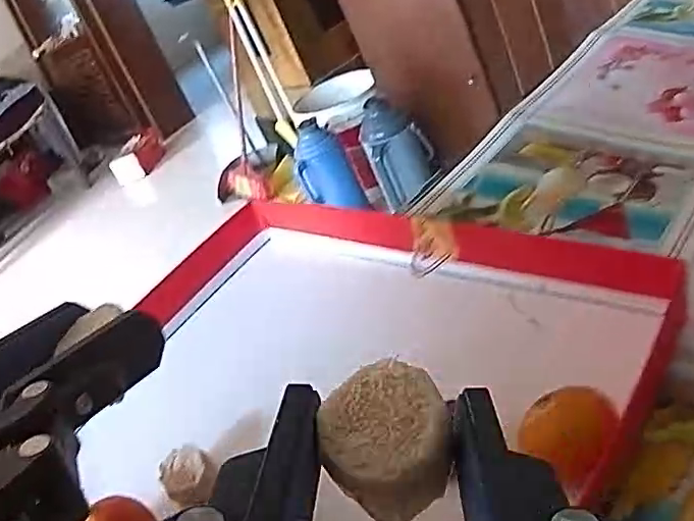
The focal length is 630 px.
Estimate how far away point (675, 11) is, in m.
0.461
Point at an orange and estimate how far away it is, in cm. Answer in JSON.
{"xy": [567, 427], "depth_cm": 17.0}
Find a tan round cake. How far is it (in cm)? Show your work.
Pixel: (385, 423)
Opposite edges: (343, 382), (439, 495)
Span in the image = sqrt((439 - 343)^2 + (495 - 382)^2) = 148 px
Physical span: about 2.6 cm
Depth = focal length * physical span / span in the image = 630 * 2.6 / 148 = 11.1 cm
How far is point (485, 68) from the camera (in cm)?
147.9
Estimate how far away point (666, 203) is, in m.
0.289
